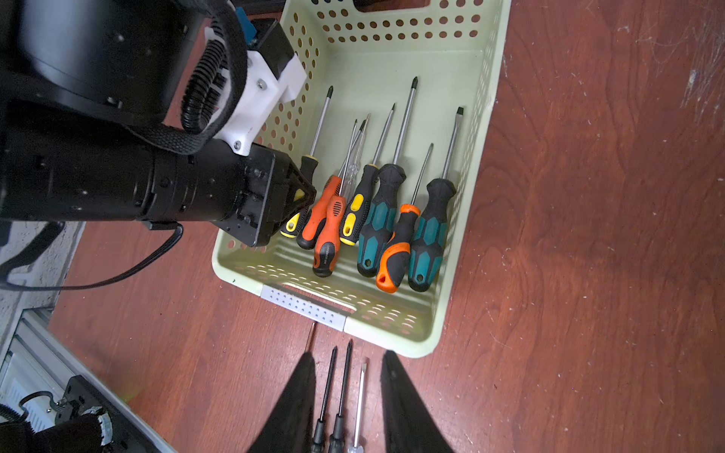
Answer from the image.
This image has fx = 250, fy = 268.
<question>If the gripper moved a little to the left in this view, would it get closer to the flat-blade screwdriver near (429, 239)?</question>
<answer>no</answer>
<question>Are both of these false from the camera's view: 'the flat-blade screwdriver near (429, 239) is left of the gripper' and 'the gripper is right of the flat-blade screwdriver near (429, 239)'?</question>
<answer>yes</answer>
